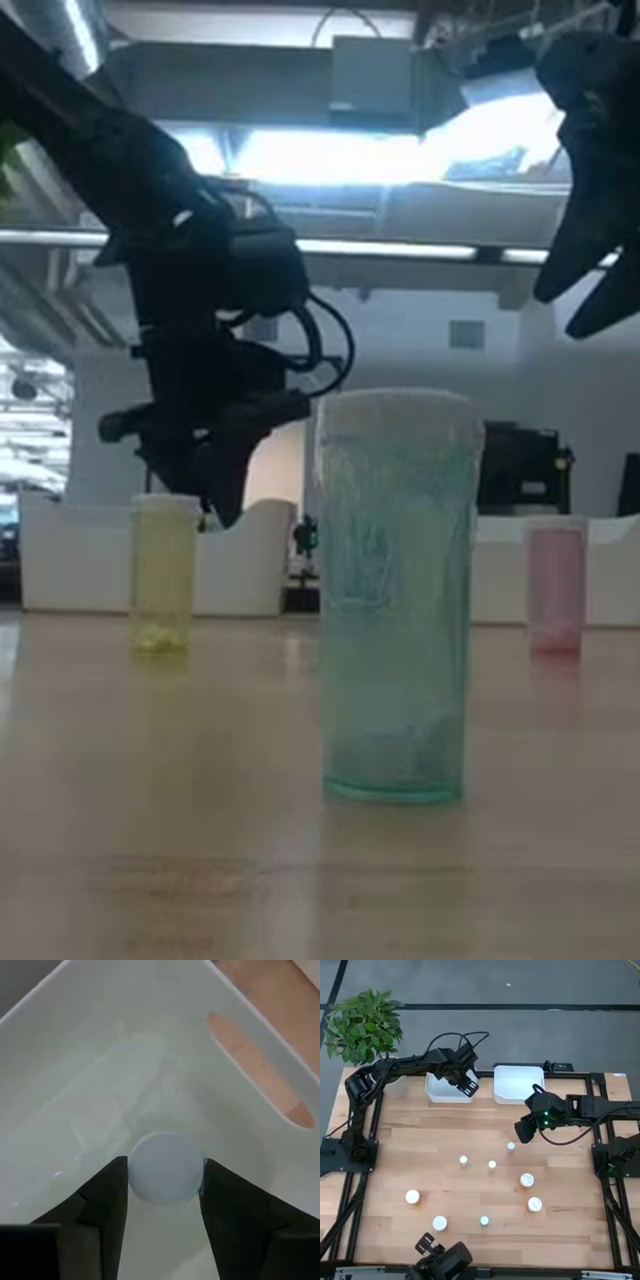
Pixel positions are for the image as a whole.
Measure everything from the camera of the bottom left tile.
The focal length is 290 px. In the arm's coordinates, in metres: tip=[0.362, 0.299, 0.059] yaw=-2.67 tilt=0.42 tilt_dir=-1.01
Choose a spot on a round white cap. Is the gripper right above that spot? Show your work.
Round white cap: at (163, 1166)
Going straight down, the gripper lands at: (166, 1173)
Gap right in the image ≈ -0.001 m
Gap up in the image ≈ 0.004 m
Image right, in the arm's axes = (cos(yaw), sin(yaw)) = (cos(-2.67), sin(-2.67)) = (-0.891, -0.454)
Image up, in the arm's axes = (-sin(yaw), cos(yaw)) = (0.454, -0.891)
Move = gap right · image right + gap up · image up = -0.001 · (-0.891, -0.454) + 0.004 · (0.454, -0.891) = (0.003, -0.003) m
Goal = tip + move = (0.362, 0.299) + (0.003, -0.003) = (0.365, 0.296) m
Length of the move = √(0.003² + (-0.003)²) = 0.004 m
Lined up (within 0.02 m)? 0.004 < 0.02, so yes
